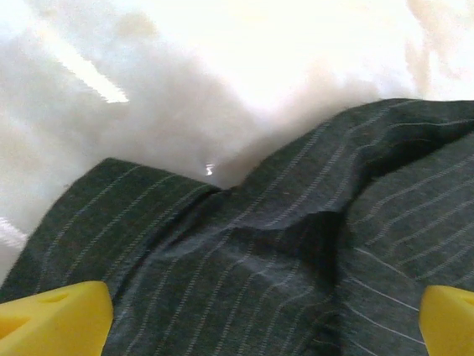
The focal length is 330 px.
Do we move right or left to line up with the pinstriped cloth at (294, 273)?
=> Right for the pinstriped cloth at (294, 273).
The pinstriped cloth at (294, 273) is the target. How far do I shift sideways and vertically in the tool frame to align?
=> Go 1.3 cm to the right and 2.9 cm down.
